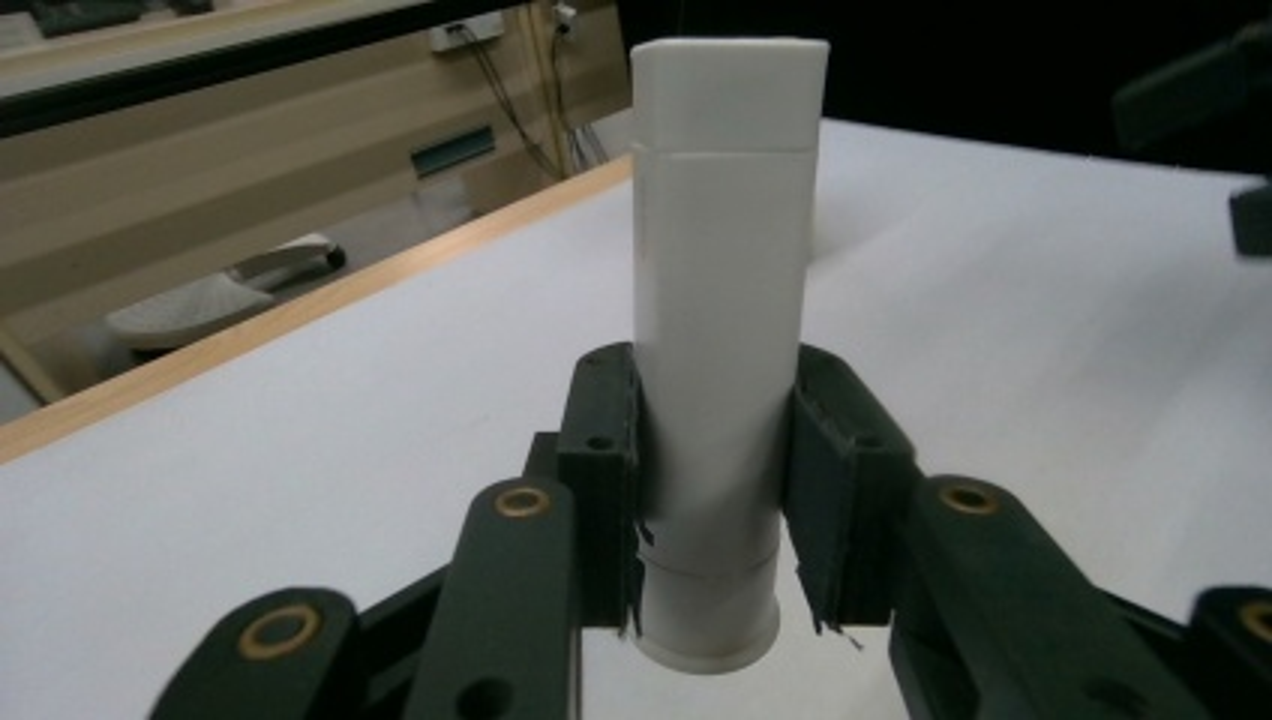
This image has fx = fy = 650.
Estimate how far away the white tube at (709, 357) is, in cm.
8.8
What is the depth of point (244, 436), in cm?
32.6
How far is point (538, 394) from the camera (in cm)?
32.0
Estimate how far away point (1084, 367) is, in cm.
27.9
